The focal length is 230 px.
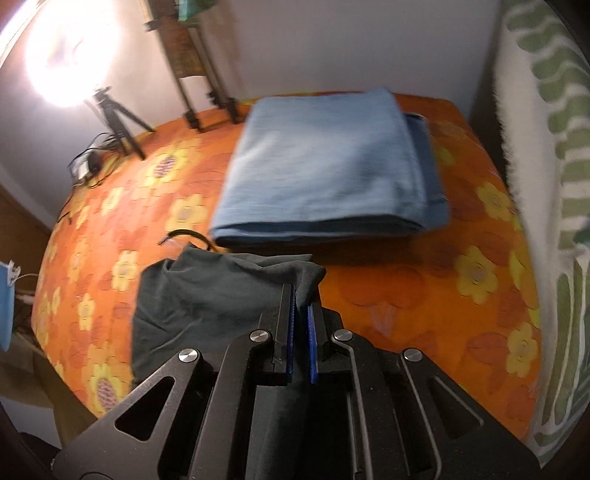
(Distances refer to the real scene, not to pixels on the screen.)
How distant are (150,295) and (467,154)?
474mm

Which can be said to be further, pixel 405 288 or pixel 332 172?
pixel 332 172

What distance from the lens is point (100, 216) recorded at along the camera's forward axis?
347 millimetres

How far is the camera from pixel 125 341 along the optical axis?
217 millimetres

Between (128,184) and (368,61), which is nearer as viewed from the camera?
(368,61)

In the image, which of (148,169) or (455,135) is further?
(148,169)

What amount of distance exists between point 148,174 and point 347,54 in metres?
0.43

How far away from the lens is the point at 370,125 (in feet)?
0.80

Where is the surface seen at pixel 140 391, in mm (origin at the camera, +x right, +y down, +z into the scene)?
(-45, 45, 42)

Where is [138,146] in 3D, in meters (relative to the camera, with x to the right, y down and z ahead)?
(-0.342, -0.190, 0.380)

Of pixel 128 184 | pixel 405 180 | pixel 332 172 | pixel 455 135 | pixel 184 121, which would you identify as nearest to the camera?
pixel 405 180

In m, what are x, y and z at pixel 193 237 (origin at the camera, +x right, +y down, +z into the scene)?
(-0.133, 0.003, 0.273)

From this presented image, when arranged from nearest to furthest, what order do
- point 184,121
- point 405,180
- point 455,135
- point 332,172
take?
point 405,180, point 332,172, point 455,135, point 184,121

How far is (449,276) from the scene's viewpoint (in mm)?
200

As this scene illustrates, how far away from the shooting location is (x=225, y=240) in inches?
9.16

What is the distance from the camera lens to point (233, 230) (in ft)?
0.73

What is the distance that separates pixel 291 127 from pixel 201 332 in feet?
0.89

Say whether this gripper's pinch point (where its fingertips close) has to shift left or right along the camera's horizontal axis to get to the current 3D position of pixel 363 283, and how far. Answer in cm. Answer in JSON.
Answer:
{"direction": "right", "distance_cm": 6.4}

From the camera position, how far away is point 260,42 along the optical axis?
0.986 feet

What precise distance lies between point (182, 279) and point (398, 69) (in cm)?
48.2

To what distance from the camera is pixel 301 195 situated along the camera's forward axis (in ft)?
0.75

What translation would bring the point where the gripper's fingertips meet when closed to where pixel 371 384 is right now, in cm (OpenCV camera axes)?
(2.0, 0.5, -7.7)

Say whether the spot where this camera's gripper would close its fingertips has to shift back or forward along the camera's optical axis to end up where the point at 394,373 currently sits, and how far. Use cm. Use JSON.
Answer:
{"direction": "back", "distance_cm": 7.0}

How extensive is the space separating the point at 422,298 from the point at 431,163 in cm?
16.6

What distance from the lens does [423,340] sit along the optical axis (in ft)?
0.58

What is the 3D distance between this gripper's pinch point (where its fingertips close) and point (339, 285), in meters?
0.10

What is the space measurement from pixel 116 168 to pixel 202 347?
0.52 m
